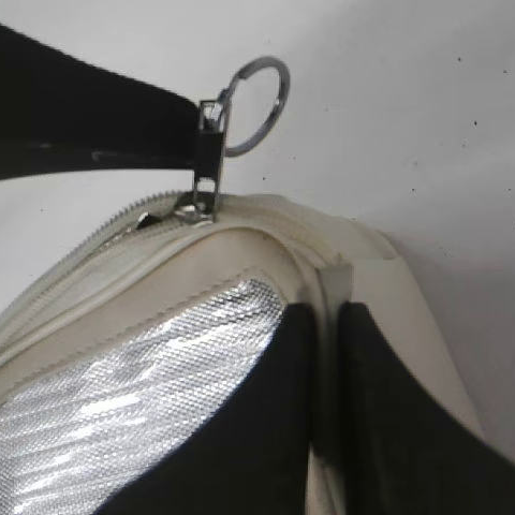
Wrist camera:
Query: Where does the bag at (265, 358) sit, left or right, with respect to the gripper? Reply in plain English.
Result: For alignment with the bag at (265, 358), the direction of travel is left.
